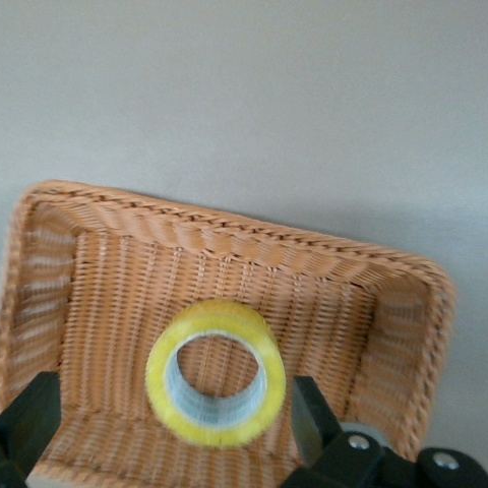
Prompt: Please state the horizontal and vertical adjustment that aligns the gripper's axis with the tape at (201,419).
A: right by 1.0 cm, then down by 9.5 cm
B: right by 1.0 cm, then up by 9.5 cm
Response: A

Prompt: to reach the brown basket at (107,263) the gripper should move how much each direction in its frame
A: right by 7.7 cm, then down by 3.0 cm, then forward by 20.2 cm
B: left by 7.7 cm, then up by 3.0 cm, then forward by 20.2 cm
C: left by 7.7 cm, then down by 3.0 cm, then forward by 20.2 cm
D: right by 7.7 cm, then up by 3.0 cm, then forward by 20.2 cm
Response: B

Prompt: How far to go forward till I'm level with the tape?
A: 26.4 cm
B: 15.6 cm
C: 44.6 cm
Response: B

